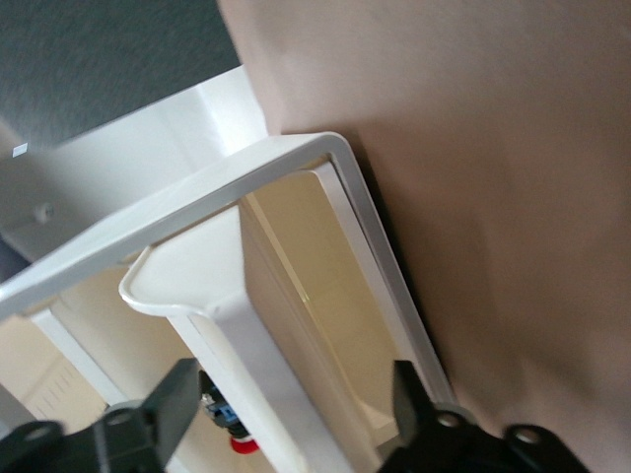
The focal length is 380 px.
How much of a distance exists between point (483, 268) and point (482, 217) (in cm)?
3.0

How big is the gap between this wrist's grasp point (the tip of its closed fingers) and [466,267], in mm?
99

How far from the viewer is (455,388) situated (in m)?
0.311

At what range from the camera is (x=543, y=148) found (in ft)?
0.343

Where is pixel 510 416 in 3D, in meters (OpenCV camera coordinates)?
(0.112, 0.103, 0.222)

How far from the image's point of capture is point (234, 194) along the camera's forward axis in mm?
236

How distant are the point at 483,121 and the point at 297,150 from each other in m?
0.135

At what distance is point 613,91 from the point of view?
0.261 feet

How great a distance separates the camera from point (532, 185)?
4.55 inches

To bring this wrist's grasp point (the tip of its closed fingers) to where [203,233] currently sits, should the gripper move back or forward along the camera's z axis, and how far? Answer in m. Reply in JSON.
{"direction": "forward", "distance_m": 0.039}

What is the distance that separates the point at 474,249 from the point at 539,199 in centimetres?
5.7

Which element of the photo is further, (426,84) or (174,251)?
(174,251)

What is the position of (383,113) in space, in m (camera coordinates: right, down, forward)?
(0.033, -0.065, 0.196)

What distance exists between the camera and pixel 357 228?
268mm

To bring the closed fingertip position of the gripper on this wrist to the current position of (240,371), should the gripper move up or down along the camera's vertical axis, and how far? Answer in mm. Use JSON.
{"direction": "up", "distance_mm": 23}

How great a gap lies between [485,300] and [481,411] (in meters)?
0.133

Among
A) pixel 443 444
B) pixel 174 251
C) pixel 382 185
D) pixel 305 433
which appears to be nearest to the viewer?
pixel 443 444

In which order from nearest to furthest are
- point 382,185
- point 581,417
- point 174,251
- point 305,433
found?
point 305,433
point 581,417
point 174,251
point 382,185

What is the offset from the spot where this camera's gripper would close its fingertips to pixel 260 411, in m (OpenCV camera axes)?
(-0.032, 0.062, 0.113)

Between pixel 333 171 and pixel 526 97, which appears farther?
pixel 333 171

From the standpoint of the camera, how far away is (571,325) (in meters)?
0.129

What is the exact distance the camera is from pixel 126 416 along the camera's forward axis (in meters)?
0.108

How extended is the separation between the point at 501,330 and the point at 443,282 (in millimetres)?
51

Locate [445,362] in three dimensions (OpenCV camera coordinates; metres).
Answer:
(0.101, 0.097, 0.305)

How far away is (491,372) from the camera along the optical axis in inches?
8.65

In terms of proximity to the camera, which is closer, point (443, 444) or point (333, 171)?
point (443, 444)

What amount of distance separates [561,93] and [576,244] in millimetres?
44
